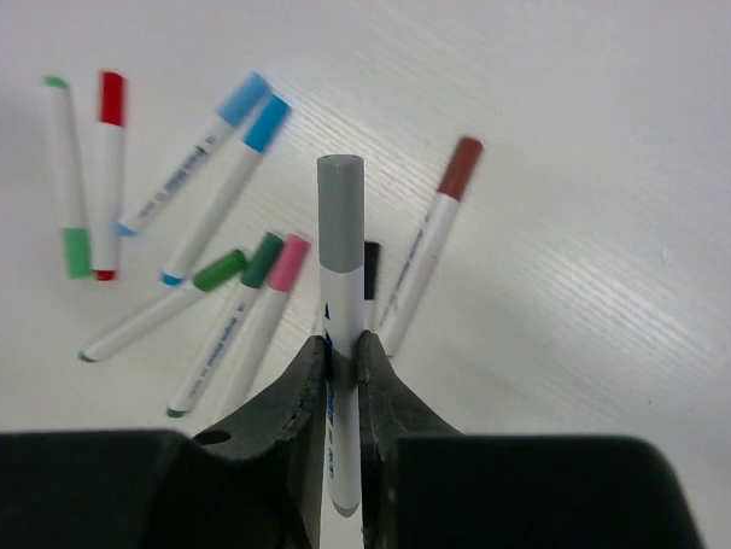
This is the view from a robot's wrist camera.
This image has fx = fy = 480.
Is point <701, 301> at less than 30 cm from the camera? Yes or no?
yes
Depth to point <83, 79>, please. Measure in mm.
The depth is 283 mm.
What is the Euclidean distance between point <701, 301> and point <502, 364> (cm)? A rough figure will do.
It's about 9 cm.
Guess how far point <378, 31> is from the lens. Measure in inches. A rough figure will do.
Close to 10 in.
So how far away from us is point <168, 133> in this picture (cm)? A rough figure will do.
Estimated at 27 cm.
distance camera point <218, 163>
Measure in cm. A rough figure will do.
About 27 cm from the camera.
